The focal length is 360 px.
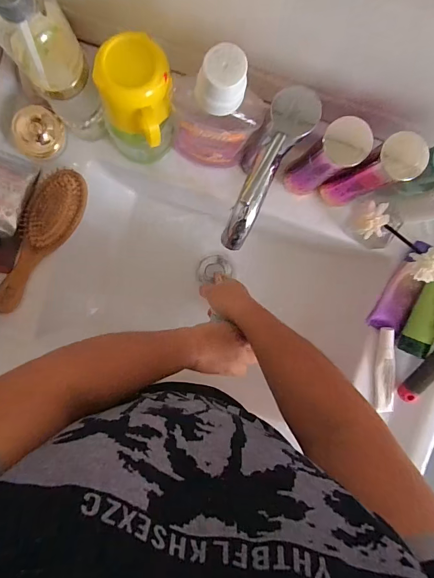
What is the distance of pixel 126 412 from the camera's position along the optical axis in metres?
0.25

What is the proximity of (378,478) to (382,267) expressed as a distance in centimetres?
30.0

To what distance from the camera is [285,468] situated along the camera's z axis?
0.753ft

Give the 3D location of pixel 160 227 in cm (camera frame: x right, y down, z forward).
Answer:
(-10.1, -10.8, 61.9)

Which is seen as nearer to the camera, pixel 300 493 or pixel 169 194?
pixel 300 493

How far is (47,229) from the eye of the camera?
473 mm

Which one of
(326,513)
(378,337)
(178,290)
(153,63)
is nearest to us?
(326,513)

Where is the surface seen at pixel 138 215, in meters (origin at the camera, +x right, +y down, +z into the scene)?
(-0.135, -0.124, 0.593)

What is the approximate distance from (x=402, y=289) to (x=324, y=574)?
41.3cm

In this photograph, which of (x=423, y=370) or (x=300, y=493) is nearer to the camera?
(x=300, y=493)

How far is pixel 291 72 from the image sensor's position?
1.356 feet

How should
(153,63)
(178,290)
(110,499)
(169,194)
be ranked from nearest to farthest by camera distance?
(110,499) < (153,63) < (169,194) < (178,290)

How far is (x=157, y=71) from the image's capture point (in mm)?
331

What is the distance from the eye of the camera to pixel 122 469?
200 mm

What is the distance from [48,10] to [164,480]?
0.40m

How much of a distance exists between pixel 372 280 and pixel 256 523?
0.41m

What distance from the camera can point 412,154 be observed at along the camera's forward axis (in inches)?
13.97

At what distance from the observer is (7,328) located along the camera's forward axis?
19.03 inches

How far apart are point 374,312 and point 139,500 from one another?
44.2cm

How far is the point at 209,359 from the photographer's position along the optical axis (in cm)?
49.1

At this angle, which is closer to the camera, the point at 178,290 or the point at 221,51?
the point at 221,51

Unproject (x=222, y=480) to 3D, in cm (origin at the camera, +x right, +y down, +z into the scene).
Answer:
(0.2, 12.0, 22.6)

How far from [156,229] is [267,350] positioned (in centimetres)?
30.6
